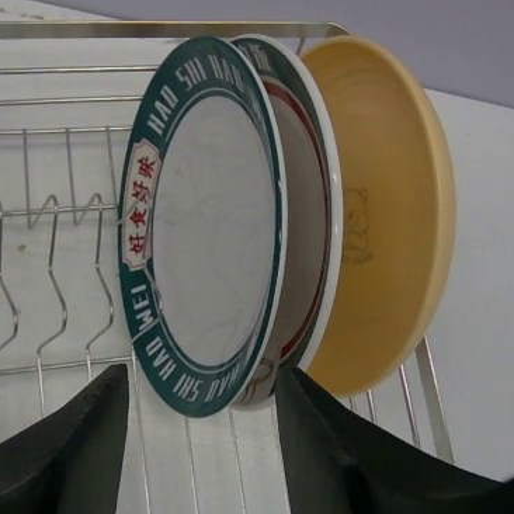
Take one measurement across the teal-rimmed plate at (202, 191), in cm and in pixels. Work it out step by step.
Real size ≈ 19.1 cm
Opposite edges: (195, 416), (210, 37)
Size in the image = √((210 − 195)² + (416 − 37)²) = 379 px
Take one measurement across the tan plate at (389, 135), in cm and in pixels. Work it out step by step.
Real size ≈ 15.9 cm
Opposite edges: (378, 45), (383, 377)
Size in the image = √((383 − 378)² + (377 − 45)²) = 332 px
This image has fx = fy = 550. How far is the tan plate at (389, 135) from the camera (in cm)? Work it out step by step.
Distance = focal length × real size / size in the image = 550 × 15.9 / 332 = 26.3 cm
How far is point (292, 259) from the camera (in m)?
0.254
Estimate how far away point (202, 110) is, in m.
0.300
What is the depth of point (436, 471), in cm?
7.7
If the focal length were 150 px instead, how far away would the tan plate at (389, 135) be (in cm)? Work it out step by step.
Distance = focal length × real size / size in the image = 150 × 15.9 / 332 = 7.2 cm
